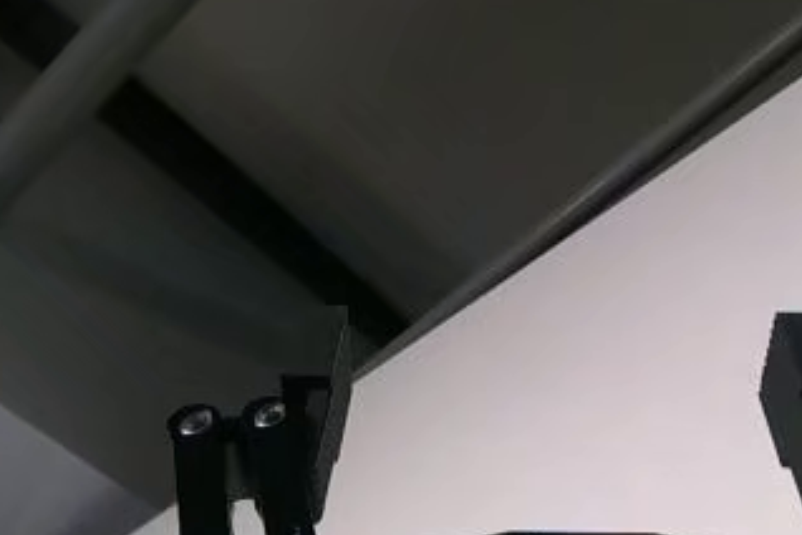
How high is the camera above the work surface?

It's 20.5 centimeters up.

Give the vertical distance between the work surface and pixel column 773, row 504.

Its height is 0.0 centimeters.

